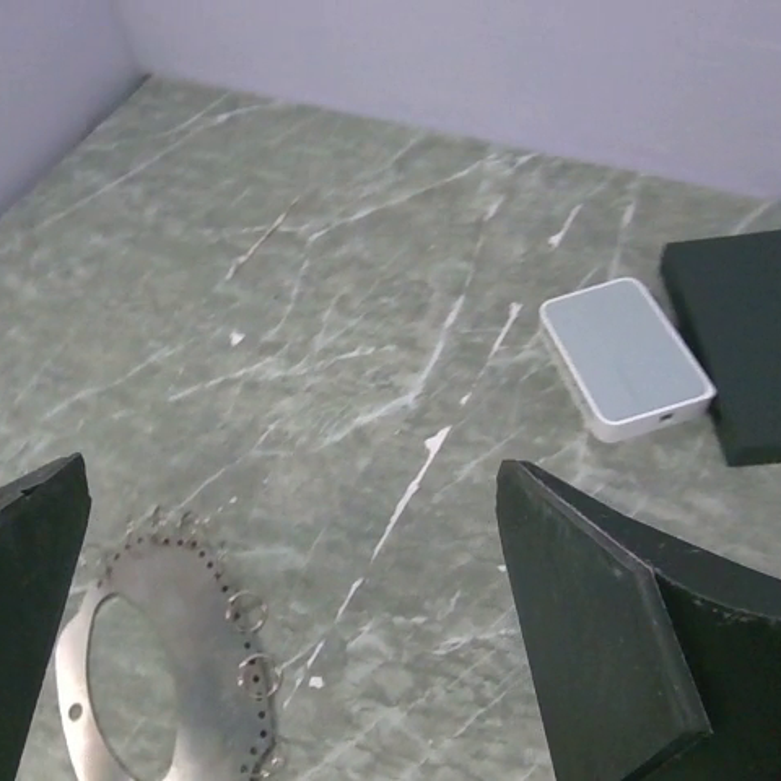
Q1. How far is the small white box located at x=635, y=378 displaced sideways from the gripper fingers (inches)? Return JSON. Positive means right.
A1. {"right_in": 7.7}

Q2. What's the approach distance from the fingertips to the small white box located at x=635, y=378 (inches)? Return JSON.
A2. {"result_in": 7.8}

